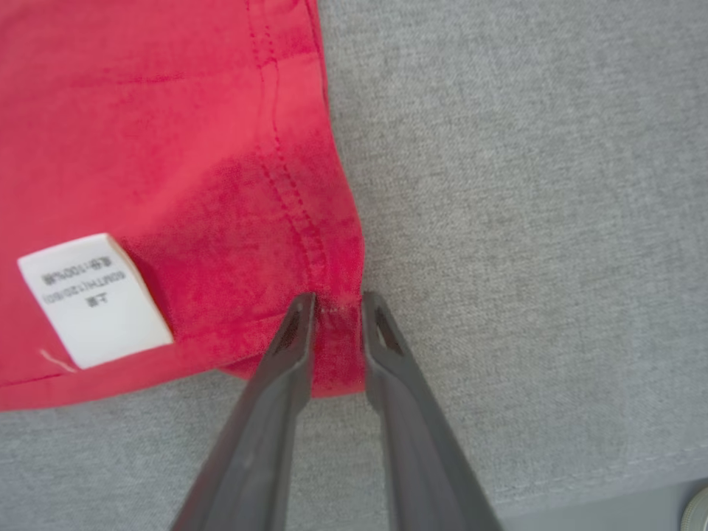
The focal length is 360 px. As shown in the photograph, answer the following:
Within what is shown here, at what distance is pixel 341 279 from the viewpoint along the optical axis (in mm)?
99

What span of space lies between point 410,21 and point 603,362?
11.3 centimetres

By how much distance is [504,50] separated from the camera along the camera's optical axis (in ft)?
0.333

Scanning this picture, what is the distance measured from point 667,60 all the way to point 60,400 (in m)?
0.203

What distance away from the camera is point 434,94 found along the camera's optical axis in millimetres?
101

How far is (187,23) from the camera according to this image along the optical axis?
0.319ft

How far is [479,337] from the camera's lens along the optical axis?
102 mm

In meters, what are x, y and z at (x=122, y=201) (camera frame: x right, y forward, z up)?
(-0.063, 0.096, 0.017)

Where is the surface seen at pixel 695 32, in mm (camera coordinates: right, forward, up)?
(101, 101, 69)

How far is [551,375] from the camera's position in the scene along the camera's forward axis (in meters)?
0.104

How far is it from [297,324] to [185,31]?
0.284 feet

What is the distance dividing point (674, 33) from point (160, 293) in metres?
0.165

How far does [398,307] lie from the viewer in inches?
3.98

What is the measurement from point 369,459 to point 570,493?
0.211ft

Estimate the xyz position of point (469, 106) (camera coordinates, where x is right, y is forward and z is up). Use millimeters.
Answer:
(32, 101, 45)

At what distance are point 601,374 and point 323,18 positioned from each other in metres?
0.131

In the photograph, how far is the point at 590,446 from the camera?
0.109 meters

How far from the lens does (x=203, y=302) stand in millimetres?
99
